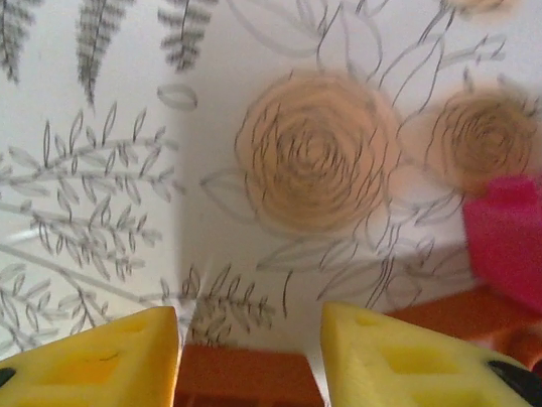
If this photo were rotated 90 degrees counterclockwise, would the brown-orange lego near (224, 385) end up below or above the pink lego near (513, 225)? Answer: below
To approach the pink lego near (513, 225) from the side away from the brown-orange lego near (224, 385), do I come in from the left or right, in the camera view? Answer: right
